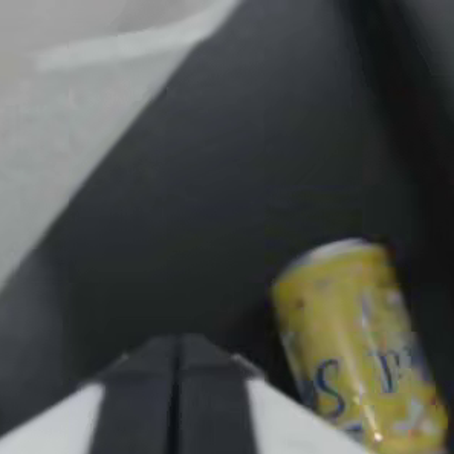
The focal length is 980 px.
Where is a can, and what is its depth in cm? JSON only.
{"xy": [355, 356], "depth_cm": 48.7}
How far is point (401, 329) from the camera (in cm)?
49.5
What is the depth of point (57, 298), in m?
0.487
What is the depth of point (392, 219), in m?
0.603
